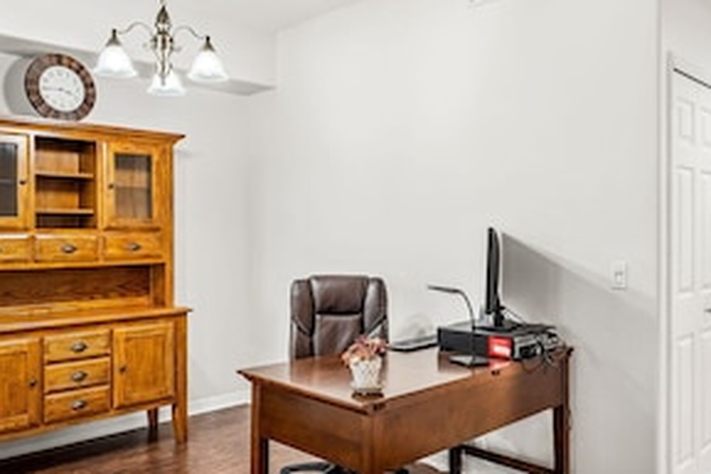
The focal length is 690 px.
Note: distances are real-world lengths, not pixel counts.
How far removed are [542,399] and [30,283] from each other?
300cm

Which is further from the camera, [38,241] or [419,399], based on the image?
[38,241]

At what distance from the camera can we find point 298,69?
480cm

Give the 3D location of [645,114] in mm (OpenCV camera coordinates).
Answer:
(1245, -525, 2958)

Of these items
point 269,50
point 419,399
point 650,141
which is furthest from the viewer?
point 269,50

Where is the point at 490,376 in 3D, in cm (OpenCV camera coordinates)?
(54, 56, 276)

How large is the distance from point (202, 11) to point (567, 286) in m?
2.87

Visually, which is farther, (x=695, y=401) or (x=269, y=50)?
(x=269, y=50)

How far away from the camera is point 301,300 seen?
11.8 feet

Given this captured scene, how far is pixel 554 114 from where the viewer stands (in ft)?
10.8

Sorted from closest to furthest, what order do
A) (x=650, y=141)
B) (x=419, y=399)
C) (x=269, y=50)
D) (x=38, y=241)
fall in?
(x=419, y=399) → (x=650, y=141) → (x=38, y=241) → (x=269, y=50)

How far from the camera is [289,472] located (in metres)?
3.50

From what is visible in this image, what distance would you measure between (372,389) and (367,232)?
6.42 ft

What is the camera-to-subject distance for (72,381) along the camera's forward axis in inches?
150

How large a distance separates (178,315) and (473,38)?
238cm

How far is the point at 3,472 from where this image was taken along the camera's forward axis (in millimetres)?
3796

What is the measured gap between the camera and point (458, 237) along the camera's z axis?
12.2 feet

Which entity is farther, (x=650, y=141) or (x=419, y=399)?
(x=650, y=141)

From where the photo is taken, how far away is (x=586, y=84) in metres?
3.16

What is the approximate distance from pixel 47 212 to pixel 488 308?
8.15 ft

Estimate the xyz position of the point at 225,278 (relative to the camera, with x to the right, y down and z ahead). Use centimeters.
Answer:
(-95, 31, 512)

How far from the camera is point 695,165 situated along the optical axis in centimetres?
331

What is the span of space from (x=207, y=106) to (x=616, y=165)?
3.02 m
